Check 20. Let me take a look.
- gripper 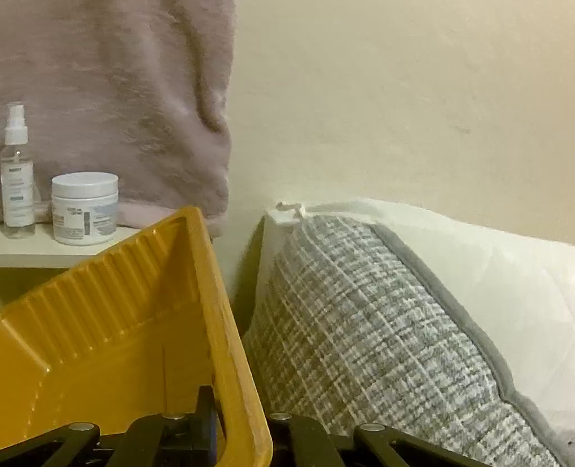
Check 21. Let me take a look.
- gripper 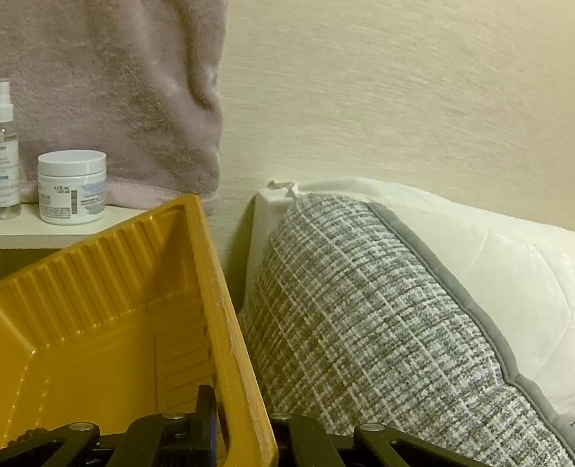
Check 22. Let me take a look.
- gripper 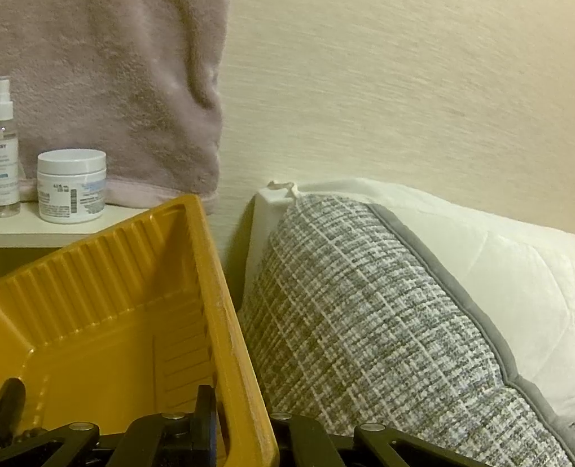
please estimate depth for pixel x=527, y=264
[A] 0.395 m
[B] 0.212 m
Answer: A
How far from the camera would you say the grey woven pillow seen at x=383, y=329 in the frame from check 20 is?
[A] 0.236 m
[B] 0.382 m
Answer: A
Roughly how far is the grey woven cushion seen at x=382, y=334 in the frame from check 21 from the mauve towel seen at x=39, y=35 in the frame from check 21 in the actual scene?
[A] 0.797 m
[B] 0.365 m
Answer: B
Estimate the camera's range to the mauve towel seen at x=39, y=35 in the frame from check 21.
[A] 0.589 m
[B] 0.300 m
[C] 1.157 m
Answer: B
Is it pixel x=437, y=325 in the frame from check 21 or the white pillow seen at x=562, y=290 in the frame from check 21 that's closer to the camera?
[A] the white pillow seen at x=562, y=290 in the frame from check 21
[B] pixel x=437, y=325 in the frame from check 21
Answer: B
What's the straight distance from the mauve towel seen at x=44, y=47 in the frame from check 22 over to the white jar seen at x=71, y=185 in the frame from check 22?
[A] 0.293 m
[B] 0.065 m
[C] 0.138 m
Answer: C
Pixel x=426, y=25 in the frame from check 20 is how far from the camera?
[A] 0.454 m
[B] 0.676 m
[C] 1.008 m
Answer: A
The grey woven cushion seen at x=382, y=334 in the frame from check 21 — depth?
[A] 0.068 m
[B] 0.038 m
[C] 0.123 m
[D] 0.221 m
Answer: D
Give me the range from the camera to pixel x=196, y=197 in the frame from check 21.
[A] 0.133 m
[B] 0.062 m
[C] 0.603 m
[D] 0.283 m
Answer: D
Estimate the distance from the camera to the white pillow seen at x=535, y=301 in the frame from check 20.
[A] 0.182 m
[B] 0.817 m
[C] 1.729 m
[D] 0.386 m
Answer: D
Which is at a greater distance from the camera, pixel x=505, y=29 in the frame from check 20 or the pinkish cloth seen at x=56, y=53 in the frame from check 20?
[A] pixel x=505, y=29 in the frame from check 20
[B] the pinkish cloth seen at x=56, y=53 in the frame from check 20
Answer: A
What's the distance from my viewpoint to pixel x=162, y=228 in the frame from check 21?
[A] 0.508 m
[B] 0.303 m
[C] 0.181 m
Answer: B
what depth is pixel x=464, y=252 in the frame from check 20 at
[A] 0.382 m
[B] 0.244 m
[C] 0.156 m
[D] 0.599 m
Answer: A
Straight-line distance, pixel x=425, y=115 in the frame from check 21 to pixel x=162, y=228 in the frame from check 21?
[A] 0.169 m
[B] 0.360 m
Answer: B
